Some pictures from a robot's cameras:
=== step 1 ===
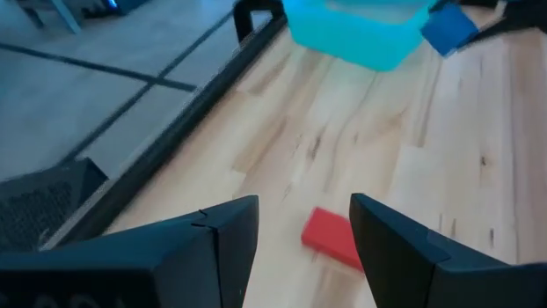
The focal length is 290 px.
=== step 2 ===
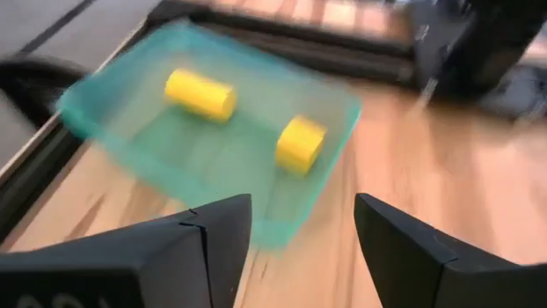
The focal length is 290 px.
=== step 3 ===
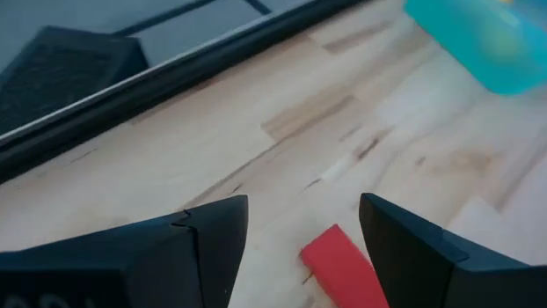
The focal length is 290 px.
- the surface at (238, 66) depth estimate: 11.1 in
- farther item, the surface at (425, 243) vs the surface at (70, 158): the surface at (70, 158)
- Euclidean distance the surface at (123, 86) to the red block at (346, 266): 8.7 in
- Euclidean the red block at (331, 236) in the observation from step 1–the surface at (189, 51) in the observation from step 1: 89.7 in
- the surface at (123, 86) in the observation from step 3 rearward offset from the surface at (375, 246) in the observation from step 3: 5.9 in
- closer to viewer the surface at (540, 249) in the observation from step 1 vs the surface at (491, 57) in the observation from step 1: the surface at (540, 249) in the observation from step 1
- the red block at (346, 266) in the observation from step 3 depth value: 6.7 in
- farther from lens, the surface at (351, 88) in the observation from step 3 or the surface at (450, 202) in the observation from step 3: the surface at (351, 88) in the observation from step 3
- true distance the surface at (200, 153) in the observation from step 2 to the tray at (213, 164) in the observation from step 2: 0.6 in
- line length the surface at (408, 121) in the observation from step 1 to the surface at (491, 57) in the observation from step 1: 6.6 in
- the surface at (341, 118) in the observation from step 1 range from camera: 12.8 in
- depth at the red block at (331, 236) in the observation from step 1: 8.7 in
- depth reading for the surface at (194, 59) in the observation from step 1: 83.8 in
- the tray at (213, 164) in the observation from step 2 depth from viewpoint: 9.4 in
